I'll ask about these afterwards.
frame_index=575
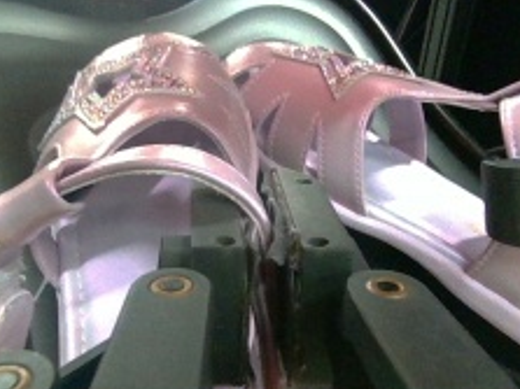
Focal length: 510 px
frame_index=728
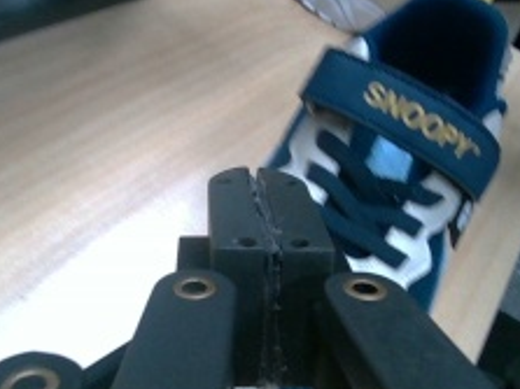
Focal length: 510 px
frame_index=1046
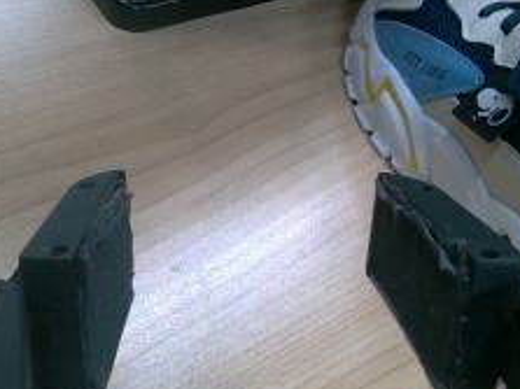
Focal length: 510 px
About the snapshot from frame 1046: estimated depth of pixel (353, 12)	28.6 centimetres
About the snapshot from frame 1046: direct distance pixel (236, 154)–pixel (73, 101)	6.7 centimetres
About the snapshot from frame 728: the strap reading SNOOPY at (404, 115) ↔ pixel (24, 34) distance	21.4 centimetres
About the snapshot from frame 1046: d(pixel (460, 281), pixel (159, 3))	18.8 centimetres
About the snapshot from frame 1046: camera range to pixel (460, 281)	8.1 centimetres
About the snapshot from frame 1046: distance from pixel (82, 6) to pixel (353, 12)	14.5 centimetres
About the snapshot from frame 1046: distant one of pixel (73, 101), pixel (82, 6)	pixel (82, 6)
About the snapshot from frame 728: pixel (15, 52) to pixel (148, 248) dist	13.9 centimetres
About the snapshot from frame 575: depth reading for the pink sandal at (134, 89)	12.8 centimetres
